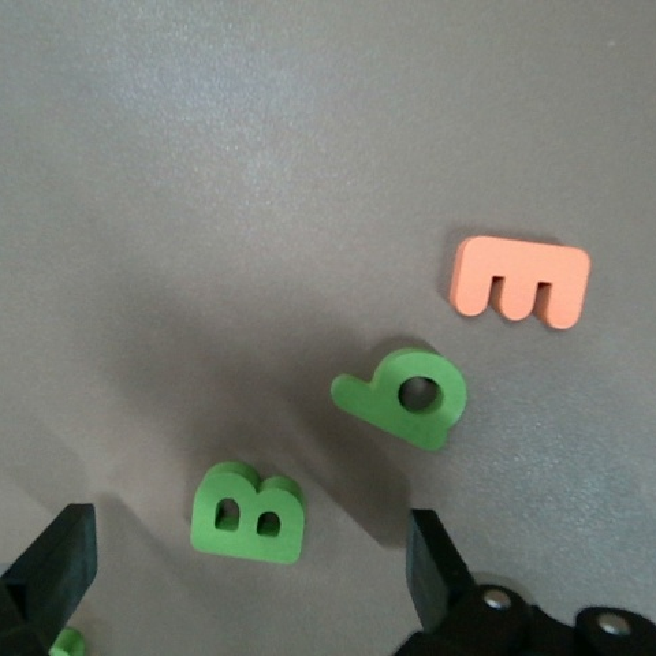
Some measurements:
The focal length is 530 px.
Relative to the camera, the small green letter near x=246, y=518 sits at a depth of 0.148m.
